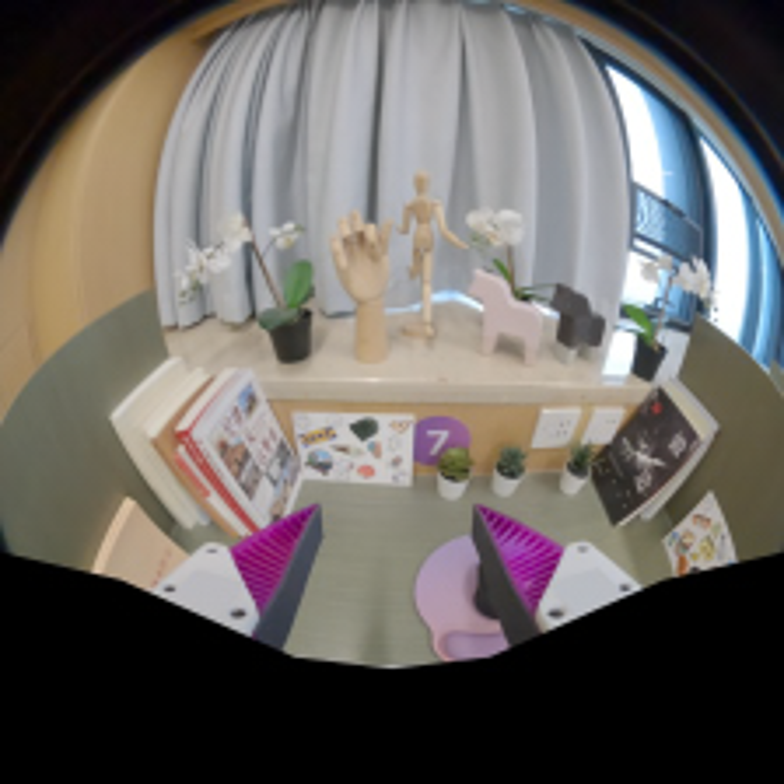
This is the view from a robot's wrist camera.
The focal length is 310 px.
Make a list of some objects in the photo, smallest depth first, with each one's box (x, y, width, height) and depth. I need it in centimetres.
- book: [144, 371, 104, 168]; 33.6 cm
- book: [108, 357, 98, 171]; 37.0 cm
- book: [175, 368, 126, 160]; 40.1 cm
- wooden hand model: [329, 210, 63, 154]; 43.6 cm
- wooden mannequin figure: [399, 172, 70, 168]; 47.7 cm
- potted white orchid: [466, 206, 80, 95]; 48.0 cm
- potted white orchid: [178, 214, 134, 150]; 48.7 cm
- pink horse figurine: [469, 270, 73, 94]; 49.9 cm
- white wall socket: [581, 406, 42, 38]; 49.9 cm
- small potted succulent: [438, 448, 34, 52]; 50.4 cm
- white wall socket: [532, 406, 49, 42]; 50.4 cm
- small potted succulent: [490, 448, 35, 49]; 50.7 cm
- small potted succulent: [560, 441, 38, 53]; 51.2 cm
- sticker sheet: [294, 413, 122, 73]; 54.1 cm

